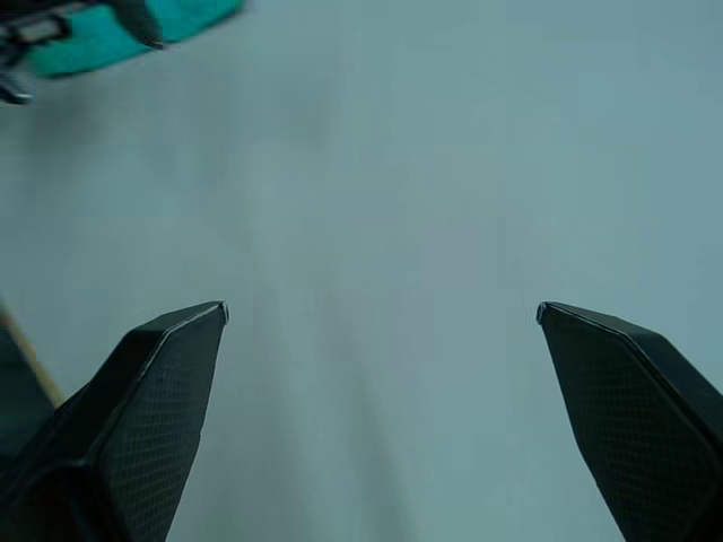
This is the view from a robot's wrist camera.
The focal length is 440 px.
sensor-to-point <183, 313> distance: 3.7 inches.
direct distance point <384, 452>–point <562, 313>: 5.6 inches.
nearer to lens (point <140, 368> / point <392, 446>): Point <140, 368>.
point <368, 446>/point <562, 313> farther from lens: Point <368, 446>.
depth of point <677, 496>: 2.4 inches.
